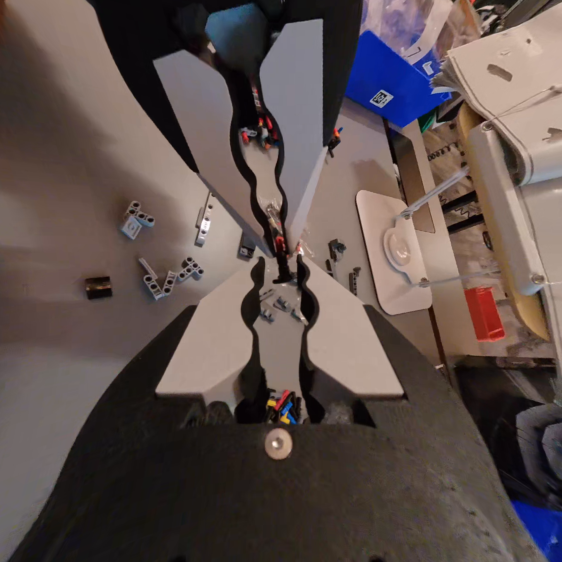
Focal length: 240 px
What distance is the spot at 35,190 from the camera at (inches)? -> roughly 7.5 inches
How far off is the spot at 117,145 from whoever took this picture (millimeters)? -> roughly 231 millimeters
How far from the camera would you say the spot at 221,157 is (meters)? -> roughly 0.109 meters
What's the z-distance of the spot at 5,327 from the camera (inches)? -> roughly 6.5 inches
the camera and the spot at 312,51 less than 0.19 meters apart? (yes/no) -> yes
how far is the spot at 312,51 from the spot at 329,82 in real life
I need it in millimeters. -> roughly 12 millimeters
